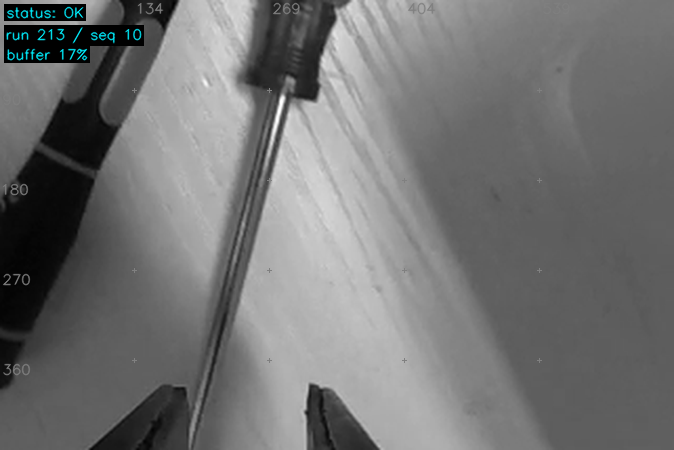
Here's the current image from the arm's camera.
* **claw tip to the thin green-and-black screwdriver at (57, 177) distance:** 5.6 centimeters
